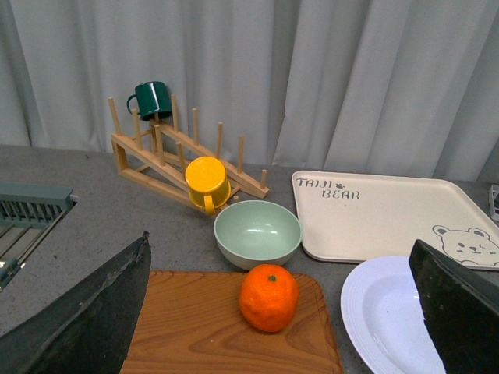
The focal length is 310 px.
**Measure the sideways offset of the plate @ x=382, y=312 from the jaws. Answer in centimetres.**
17.2 centimetres to the right, approximately.

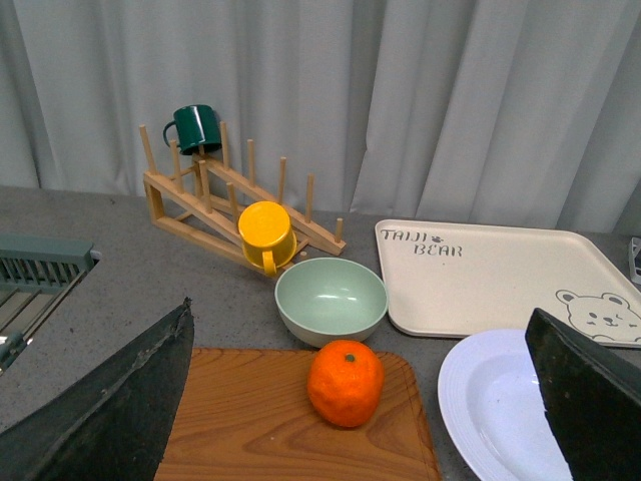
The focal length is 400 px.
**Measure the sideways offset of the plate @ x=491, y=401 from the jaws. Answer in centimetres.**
17.2 centimetres to the right, approximately.

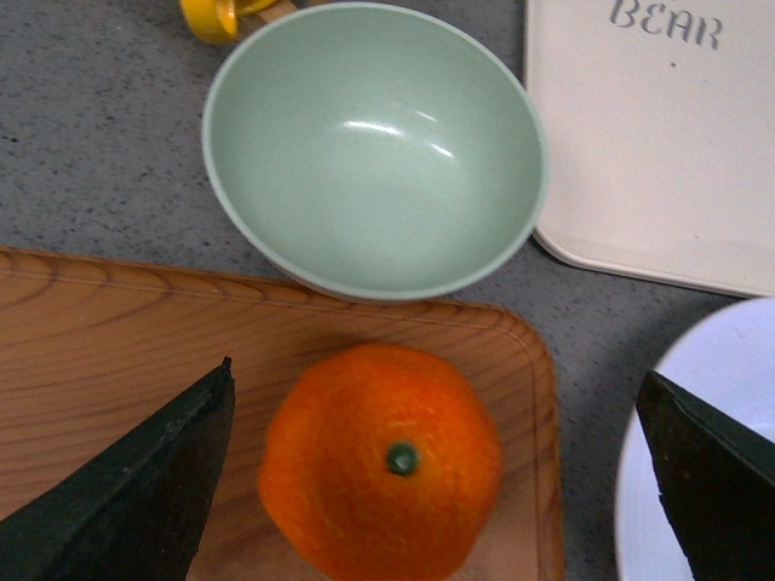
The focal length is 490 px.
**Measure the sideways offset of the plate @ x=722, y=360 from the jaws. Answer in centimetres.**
13.8 centimetres to the right, approximately.

